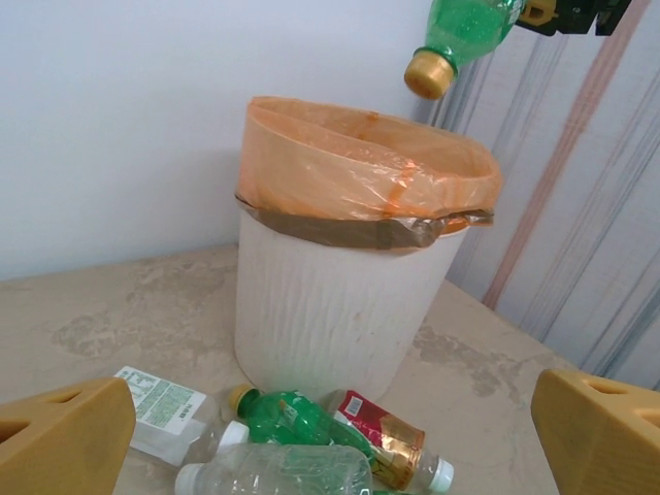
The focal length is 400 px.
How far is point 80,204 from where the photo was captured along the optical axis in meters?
0.580

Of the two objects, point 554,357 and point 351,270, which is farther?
point 554,357

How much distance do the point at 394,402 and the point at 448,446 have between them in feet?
0.251

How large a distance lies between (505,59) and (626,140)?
0.258 meters

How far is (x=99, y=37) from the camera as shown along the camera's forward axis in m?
0.497

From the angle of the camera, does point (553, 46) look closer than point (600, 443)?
No

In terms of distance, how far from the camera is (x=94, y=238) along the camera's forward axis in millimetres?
614

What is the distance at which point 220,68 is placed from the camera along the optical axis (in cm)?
60.4

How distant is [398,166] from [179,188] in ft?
1.511

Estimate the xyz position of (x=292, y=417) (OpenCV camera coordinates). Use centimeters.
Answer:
(-3.1, 16.0, 37.3)

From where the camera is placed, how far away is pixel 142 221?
64.8 cm

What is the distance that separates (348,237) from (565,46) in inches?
23.45

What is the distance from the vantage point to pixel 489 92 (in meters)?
0.772

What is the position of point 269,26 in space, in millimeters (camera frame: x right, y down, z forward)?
(-87, -338, 617)

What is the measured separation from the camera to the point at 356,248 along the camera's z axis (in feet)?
1.108

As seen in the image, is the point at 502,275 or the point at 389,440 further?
the point at 502,275

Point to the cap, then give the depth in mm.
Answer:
(428, 73), 204 mm

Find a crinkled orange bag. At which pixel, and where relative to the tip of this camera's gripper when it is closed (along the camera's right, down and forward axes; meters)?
(351, 165), offset (0.019, -0.095, 0.214)

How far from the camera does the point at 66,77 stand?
0.497 metres
